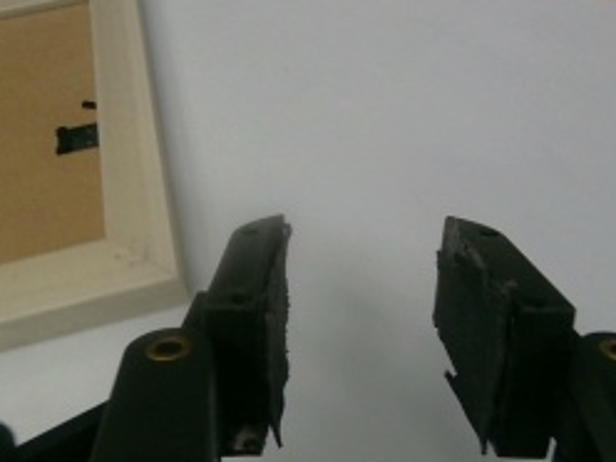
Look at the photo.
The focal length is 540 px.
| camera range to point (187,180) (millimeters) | 224 |
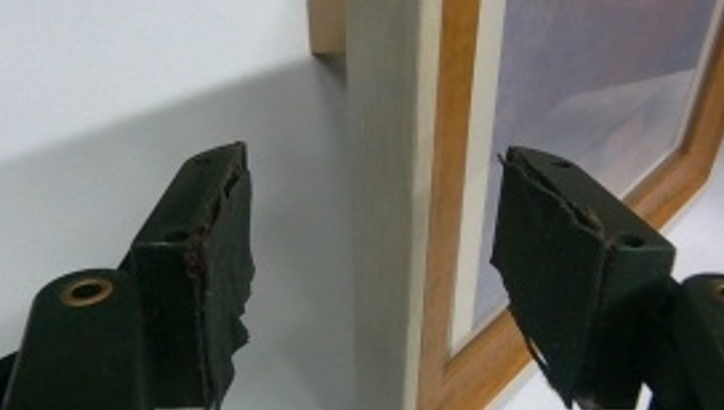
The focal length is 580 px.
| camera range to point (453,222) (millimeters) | 143 |
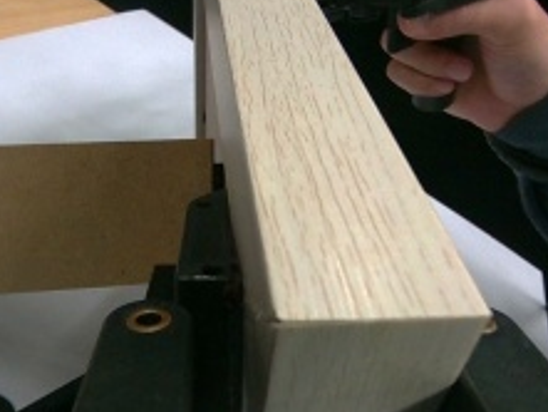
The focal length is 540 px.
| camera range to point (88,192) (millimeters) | 203 |
